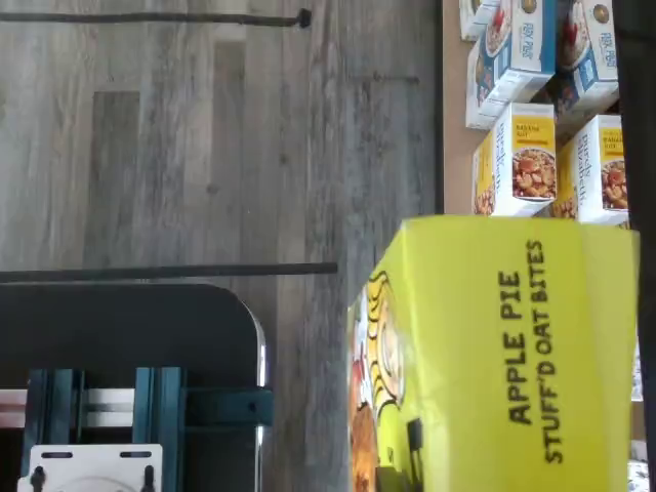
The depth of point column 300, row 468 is 980 mm.
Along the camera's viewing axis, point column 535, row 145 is 808 mm out.
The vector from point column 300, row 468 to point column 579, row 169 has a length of 615 mm.
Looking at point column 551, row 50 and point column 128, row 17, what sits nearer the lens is point column 551, row 50.
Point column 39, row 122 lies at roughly 1089 mm from the camera.
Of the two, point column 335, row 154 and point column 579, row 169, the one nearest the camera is point column 579, row 169.
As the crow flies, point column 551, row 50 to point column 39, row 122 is 849 mm.
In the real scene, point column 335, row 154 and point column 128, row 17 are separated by 458 mm, point to point.
